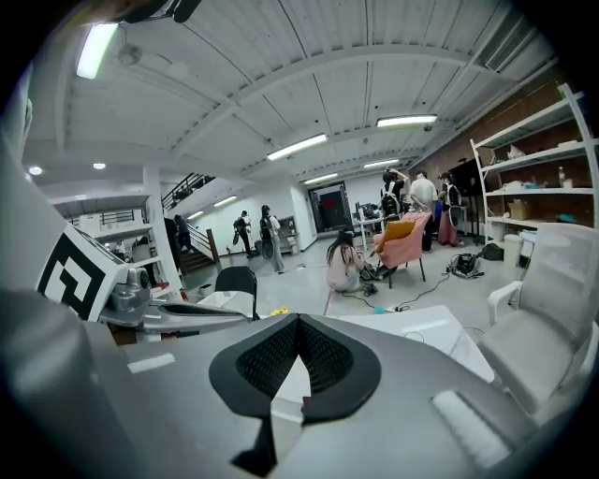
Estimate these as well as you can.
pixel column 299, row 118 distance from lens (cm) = 201.2
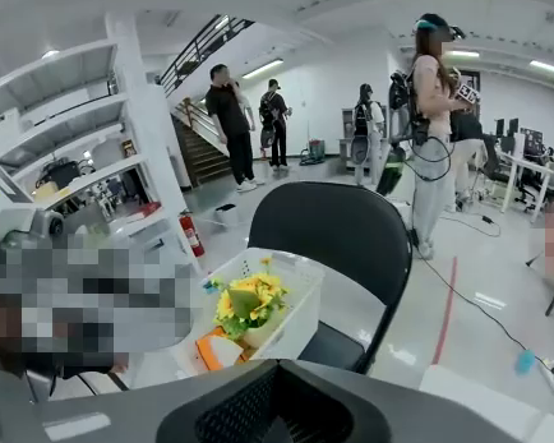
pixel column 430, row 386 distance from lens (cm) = 25.3
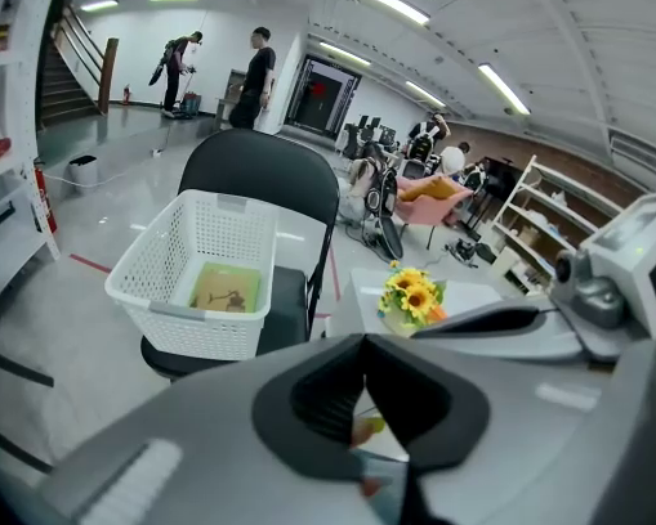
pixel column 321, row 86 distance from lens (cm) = 470.1
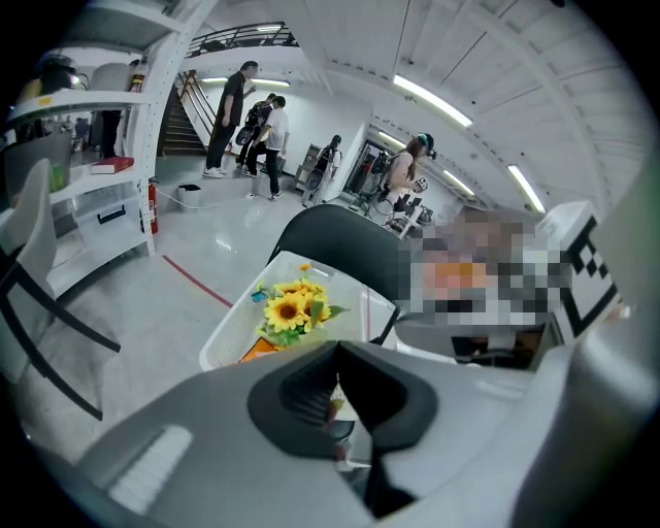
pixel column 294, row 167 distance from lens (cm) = 362.6
